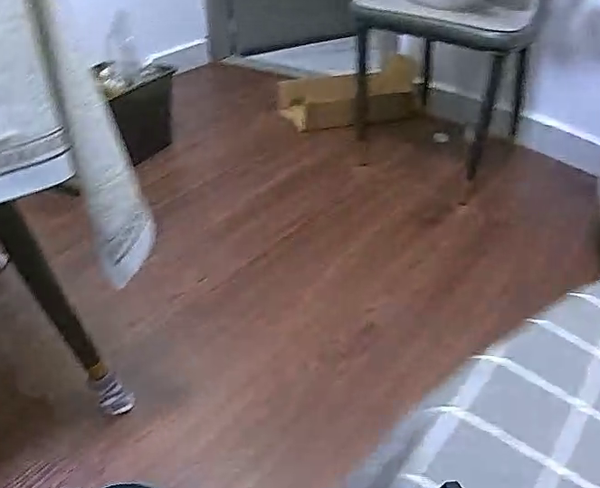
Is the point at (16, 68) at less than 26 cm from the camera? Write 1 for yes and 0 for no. 0
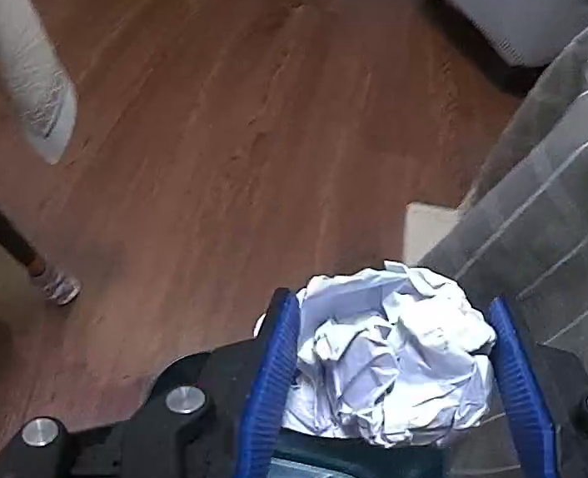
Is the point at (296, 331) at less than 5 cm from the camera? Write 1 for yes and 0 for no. 0
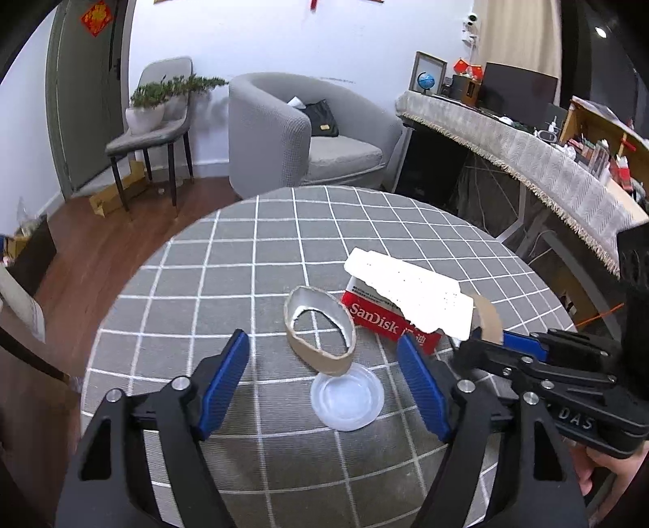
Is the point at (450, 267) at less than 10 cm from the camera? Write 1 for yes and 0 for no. 0
